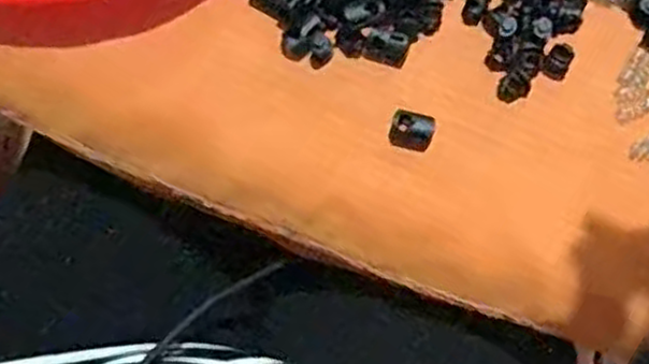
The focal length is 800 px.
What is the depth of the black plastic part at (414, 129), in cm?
37.2
